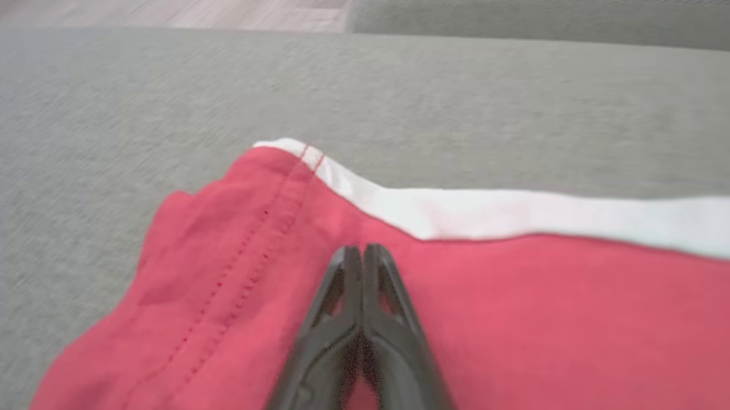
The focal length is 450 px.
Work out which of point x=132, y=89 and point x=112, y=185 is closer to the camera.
point x=112, y=185
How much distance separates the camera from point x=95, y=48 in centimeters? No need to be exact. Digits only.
27
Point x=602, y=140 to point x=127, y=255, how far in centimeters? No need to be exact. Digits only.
16
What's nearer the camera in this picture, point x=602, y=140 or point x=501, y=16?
point x=602, y=140
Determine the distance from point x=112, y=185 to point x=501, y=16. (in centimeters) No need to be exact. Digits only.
31
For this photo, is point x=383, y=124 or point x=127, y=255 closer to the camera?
point x=127, y=255
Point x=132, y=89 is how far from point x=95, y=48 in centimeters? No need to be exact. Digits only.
8
